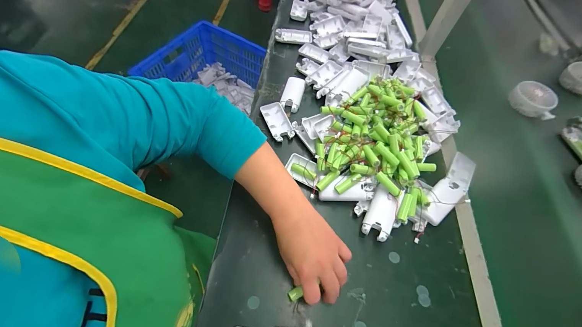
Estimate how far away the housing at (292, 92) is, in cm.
57.1
